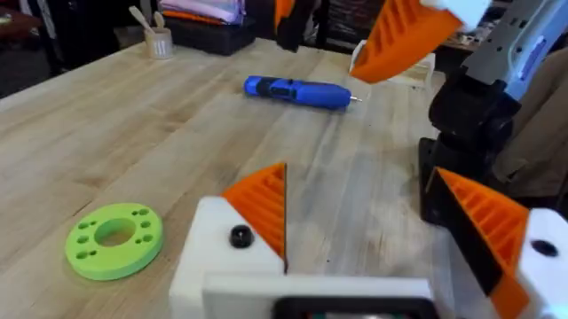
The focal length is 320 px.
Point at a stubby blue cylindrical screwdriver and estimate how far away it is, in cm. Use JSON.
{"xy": [297, 91], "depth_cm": 60.1}
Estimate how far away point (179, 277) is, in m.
0.111
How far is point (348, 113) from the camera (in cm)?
61.5
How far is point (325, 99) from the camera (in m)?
0.602
